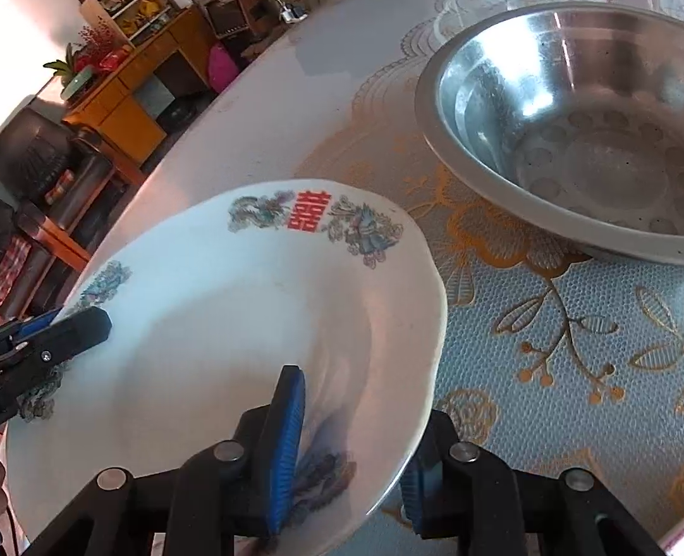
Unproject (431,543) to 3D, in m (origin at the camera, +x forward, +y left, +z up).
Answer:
(0.116, -0.033, -0.098)

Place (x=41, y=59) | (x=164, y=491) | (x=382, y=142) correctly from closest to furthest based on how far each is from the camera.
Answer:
(x=164, y=491)
(x=382, y=142)
(x=41, y=59)

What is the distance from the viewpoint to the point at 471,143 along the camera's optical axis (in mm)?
154

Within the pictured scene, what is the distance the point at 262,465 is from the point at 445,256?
0.134m

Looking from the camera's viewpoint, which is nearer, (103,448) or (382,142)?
(103,448)

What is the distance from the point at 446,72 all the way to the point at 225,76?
2.603 metres

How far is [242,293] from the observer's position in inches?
7.20

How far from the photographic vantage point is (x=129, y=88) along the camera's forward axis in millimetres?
2041

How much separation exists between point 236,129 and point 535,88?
27.4 centimetres

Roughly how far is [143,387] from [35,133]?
8.864 feet

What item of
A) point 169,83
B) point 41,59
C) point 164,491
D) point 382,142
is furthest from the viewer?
point 169,83

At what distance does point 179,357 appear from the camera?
176mm

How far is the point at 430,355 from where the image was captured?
95 mm

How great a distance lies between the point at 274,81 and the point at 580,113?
1.034 ft

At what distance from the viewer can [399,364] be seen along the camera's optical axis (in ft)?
0.338

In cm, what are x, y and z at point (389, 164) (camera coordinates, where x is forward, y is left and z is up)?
(23.0, -2.9, 7.0)

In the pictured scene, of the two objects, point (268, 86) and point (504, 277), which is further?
point (268, 86)

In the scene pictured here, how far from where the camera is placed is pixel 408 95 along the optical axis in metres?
0.262

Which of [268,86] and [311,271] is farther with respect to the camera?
[268,86]

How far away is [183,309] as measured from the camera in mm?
188

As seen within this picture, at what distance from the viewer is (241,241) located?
190 mm

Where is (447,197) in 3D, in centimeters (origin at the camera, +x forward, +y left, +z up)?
(19.7, -5.6, 4.2)

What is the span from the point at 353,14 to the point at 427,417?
1.612ft
